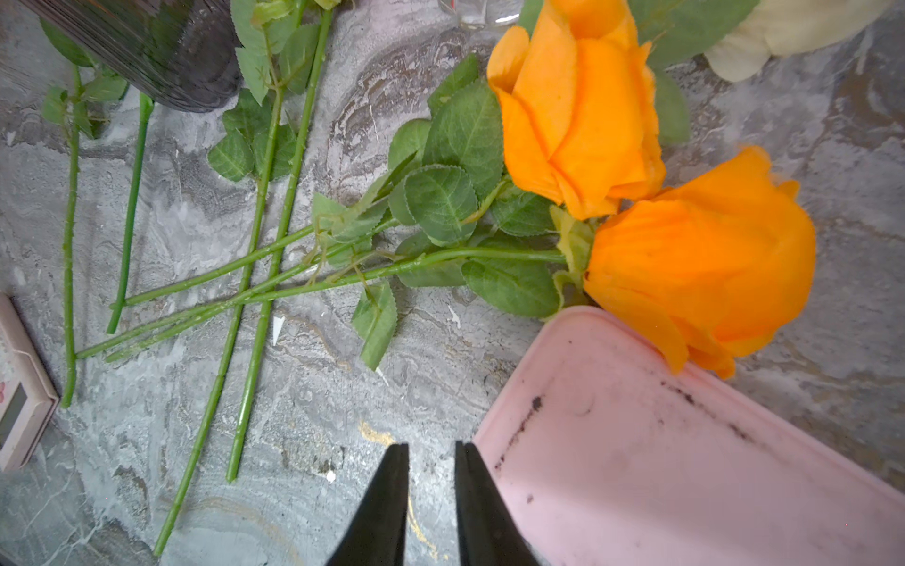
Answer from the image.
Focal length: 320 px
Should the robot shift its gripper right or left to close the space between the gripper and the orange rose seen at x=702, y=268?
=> right
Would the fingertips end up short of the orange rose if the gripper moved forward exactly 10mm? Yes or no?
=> Yes
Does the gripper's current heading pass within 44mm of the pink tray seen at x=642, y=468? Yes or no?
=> No
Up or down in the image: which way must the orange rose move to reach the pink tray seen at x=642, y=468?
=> down
